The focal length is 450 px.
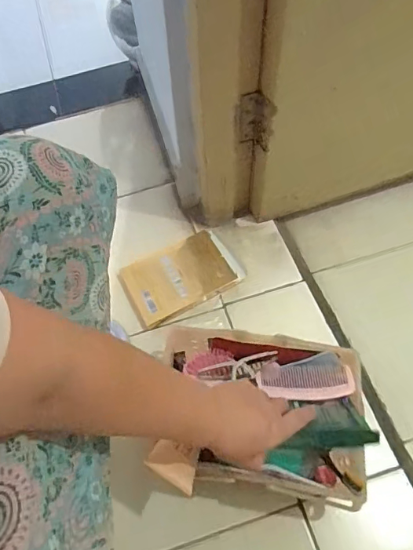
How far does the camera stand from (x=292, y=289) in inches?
32.70

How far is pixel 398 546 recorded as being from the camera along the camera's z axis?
2.172 feet

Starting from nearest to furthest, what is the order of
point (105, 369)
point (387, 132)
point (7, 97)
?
point (105, 369)
point (387, 132)
point (7, 97)

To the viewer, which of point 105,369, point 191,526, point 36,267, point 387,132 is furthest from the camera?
point 387,132

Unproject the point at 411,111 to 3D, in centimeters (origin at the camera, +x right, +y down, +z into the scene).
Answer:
(32.6, -26.6, 72.0)

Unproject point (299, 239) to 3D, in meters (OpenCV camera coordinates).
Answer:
(0.181, -0.076, 0.912)

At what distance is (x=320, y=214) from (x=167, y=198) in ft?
1.03

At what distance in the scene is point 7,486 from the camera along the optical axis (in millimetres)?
324

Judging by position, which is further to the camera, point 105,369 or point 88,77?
point 88,77

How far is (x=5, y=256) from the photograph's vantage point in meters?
0.35

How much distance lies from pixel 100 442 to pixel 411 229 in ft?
2.40

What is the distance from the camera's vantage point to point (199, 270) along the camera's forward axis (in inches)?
32.14

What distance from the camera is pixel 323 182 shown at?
2.731 ft

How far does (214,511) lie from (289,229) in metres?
0.50

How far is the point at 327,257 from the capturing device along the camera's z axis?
0.90 m

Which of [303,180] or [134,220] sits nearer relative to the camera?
[303,180]

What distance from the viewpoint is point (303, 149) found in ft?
2.47

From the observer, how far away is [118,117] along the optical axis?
101.0cm

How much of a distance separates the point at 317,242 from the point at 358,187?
0.437 feet

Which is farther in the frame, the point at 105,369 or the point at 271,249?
the point at 271,249

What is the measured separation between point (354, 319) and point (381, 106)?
14.62 inches

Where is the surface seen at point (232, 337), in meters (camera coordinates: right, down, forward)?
(0.034, 0.081, 0.649)

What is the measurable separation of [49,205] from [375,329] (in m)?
0.65
